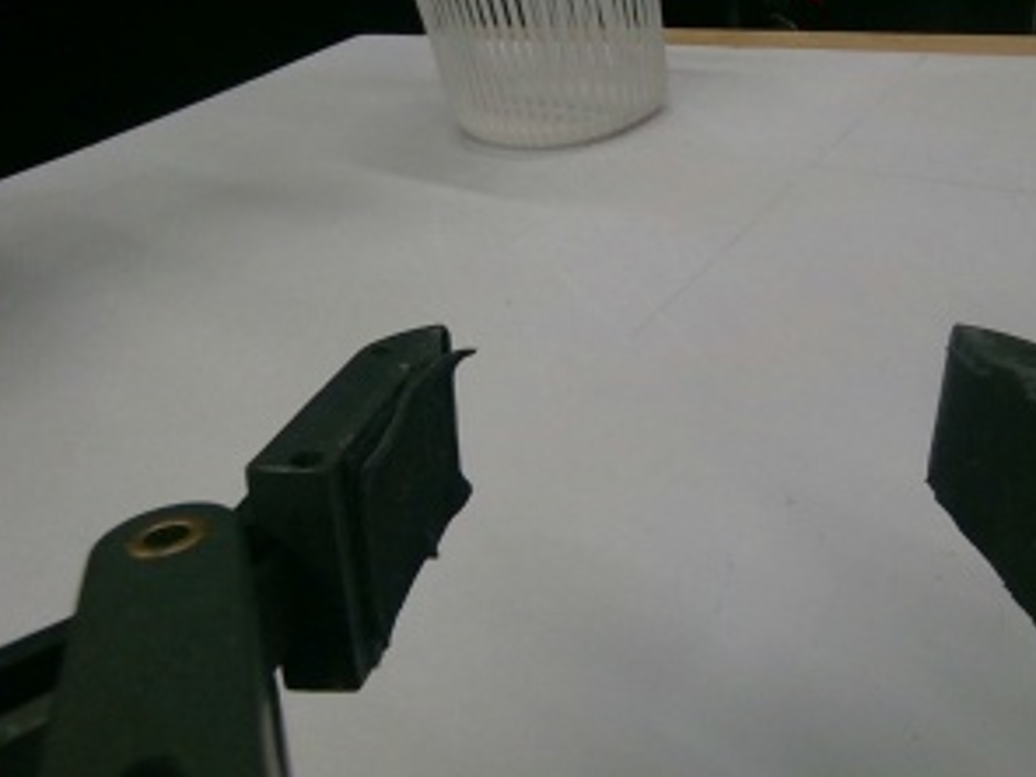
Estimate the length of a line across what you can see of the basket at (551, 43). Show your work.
True span ≈ 11.7 cm
Edges: (432, 43), (663, 43)
Span in the image = 663 − 432 = 231 px
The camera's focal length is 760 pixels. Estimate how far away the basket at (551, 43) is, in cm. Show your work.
Distance from the camera = focal length × true span / span in the image = 760 × 11.7 / 231 = 38.5 cm
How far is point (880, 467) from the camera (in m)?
0.188
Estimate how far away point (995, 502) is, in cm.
8.9
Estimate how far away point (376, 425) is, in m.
0.076
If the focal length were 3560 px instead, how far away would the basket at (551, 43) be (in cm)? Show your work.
Distance from the camera = focal length × true span / span in the image = 3560 × 11.7 / 231 = 180.3 cm
